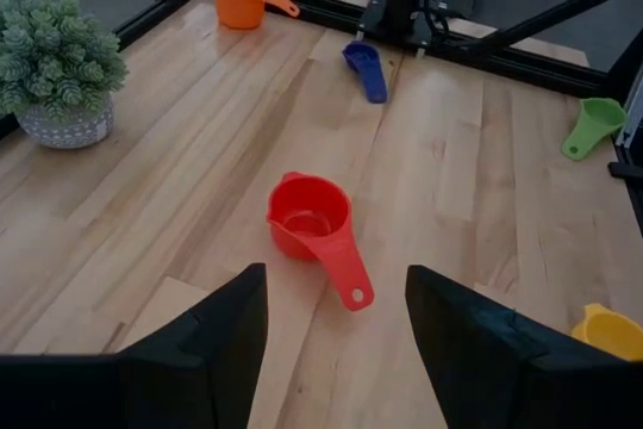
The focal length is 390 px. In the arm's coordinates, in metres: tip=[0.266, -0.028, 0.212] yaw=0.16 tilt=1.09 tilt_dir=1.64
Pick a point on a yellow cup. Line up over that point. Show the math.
Yellow cup: pixel (609, 331)
Spot straight below the gripper: below the picture
Error right in the picture ≈ 0.290 m
Error up in the picture ≈ 0.095 m
Picture right, in the arm's axes = (cos(yaw), sin(yaw)) = (cos(0.16), sin(0.16)) = (0.987, 0.159)
Picture up, in the arm's axes = (-sin(yaw), cos(yaw)) = (-0.159, 0.987)
Move = error right · picture right + error up · picture up = 0.290 · (0.987, 0.159) + 0.095 · (-0.159, 0.987) = (0.271, 0.140) m
Target = tip + move = (0.266, -0.028) + (0.271, 0.140) = (0.537, 0.112) m
Distance to move = √(0.271² + 0.140²) = 0.305 m
Lined up before moving (within 0.02 m)? 0.305 ≥ 0.02, so no
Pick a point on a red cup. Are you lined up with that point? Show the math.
Red cup: pixel (310, 204)
Spot straight below the gripper: below the picture
Error right in the picture ≈ 0.021 m
Error up in the picture ≈ 0.220 m
Picture right, in the arm's axes = (cos(yaw), sin(yaw)) = (cos(0.16), sin(0.16)) = (0.987, 0.159)
Picture up, in the arm's axes = (-sin(yaw), cos(yaw)) = (-0.159, 0.987)
Move = error right · picture right + error up · picture up = 0.021 · (0.987, 0.159) + 0.220 · (-0.159, 0.987) = (-0.014, 0.220) m
Target = tip + move = (0.266, -0.028) + (-0.014, 0.220) = (0.252, 0.192) m
Distance to move = √((-0.014)² + 0.220²) = 0.220 m
Lined up (within 0.02 m)? 0.220 ≥ 0.02, so no
